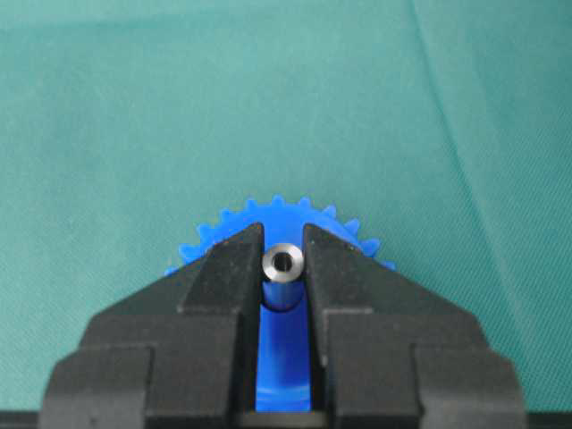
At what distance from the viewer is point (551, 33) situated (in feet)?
0.902

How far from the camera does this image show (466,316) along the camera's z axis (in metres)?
0.094

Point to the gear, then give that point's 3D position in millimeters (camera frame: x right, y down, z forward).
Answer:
(277, 215), at (-2, -2, 185)

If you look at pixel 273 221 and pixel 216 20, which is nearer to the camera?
pixel 273 221

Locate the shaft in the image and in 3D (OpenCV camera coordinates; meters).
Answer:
[282,263], at (0.000, 0.010, 0.142)

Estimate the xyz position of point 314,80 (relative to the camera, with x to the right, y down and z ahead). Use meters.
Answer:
(0.014, -0.065, 0.264)

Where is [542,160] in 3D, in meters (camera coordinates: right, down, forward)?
(0.109, -0.026, 0.245)

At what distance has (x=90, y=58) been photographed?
0.271 m

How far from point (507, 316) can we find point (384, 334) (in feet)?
0.475

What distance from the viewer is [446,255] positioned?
0.226 meters

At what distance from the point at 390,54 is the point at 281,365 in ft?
0.548

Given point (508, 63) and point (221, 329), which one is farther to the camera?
point (508, 63)

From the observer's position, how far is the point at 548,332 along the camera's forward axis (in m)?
0.212

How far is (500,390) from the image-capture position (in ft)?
0.258

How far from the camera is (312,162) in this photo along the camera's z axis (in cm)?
24.6

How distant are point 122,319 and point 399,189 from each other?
0.550 feet

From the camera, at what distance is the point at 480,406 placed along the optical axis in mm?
77

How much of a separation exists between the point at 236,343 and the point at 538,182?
0.621 ft
